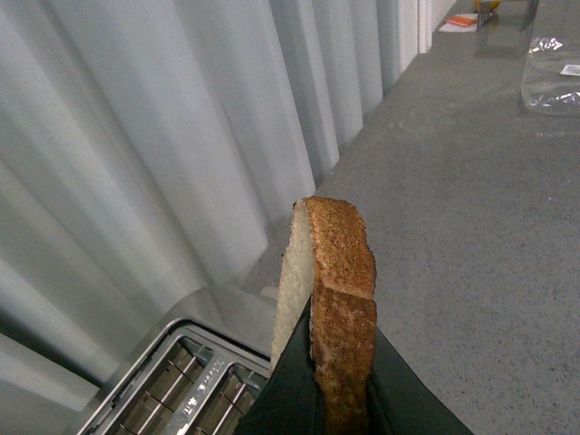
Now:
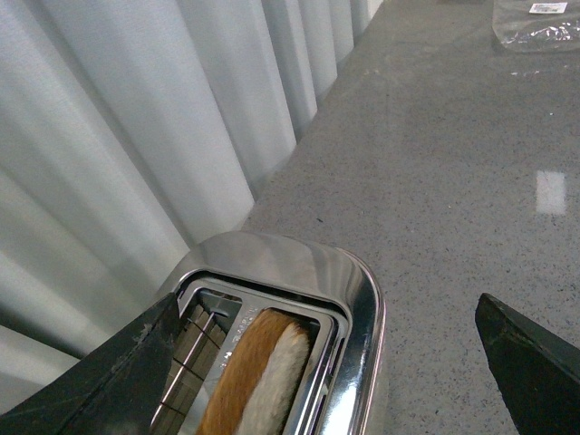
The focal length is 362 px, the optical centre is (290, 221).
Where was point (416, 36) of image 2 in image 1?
[444, 91]
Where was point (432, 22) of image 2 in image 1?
[462, 77]
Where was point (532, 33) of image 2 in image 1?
[557, 98]
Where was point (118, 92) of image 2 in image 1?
[146, 149]
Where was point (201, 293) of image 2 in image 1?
[184, 339]
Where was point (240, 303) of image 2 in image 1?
[212, 354]
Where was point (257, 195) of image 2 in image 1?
[272, 237]
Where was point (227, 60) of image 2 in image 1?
[250, 117]
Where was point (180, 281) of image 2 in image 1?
[168, 326]
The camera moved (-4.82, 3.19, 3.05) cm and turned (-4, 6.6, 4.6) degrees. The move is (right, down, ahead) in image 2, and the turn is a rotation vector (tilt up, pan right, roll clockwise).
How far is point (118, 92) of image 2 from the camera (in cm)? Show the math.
Same point in image 1: (146, 149)
Lens distortion: small
With the camera's turn undone = (146, 149) rotated by (4, -6.6, -4.6) degrees = (85, 132)
Parallax in y = 132 - 92 = 40 px
Pixels from centre = 132 - 221 = -89 px
Depth = (focal length · move down - pixels from centre · move ahead) / parallax = (362 · 3.19 - (-89) · 3.05) / 40 = (1154.78 - (-271.45)) / 40 = 1426.23 / 40 = 35.7 cm
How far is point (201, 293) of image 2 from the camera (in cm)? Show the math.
Same point in image 1: (184, 339)
Lens distortion: small
With the camera's turn undone = (184, 339) rotated by (4, -6.6, -4.6) degrees = (149, 326)
Parallax in x = 149 - 201 = -52 px
Pixels from centre = 149 - 290 = -141 px
Depth = (focal length · move right - pixels from centre · move ahead) / parallax = (362 · (-4.82) - (-141) · 3.05) / (-52) = (-1744.84 - (-430.05)) / (-52) = -1314.79 / (-52) = 25.3 cm
